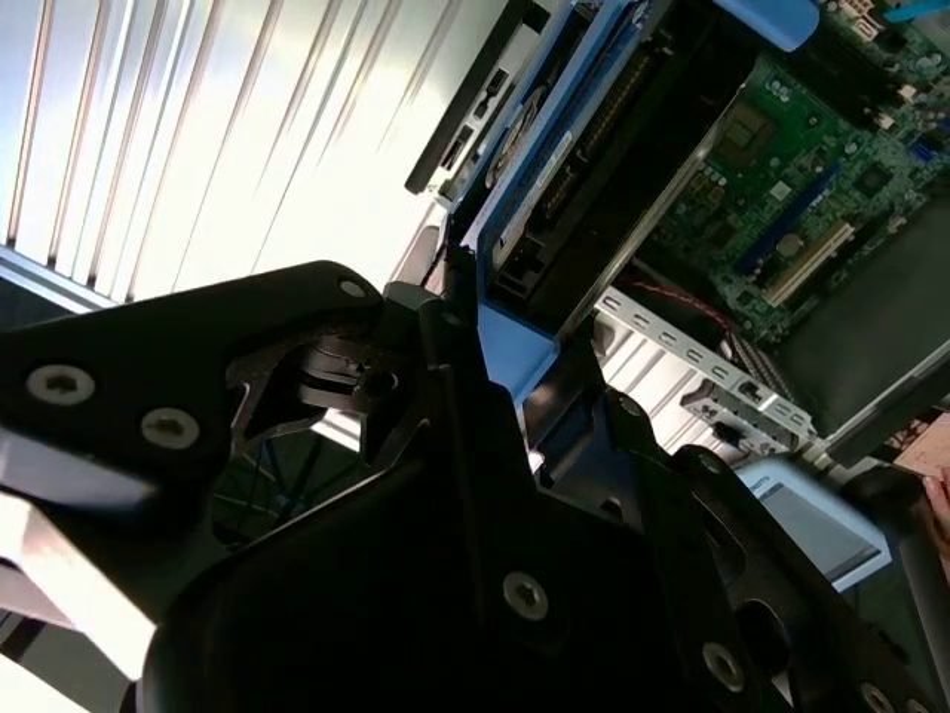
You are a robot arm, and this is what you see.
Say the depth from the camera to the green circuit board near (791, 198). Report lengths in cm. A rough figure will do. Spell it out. Forty-seven centimetres.
